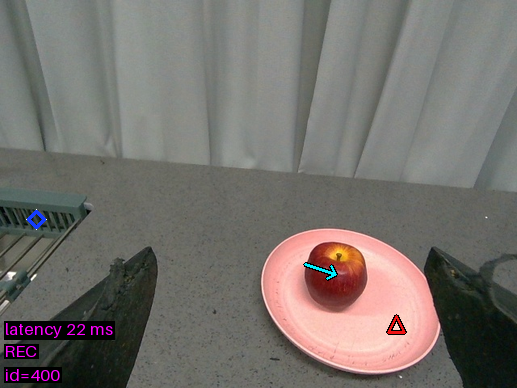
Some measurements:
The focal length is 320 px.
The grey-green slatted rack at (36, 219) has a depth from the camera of 24.6 in.
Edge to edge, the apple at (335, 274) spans 2.9 in.
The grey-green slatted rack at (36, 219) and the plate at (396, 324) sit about 25.9 in from each other.
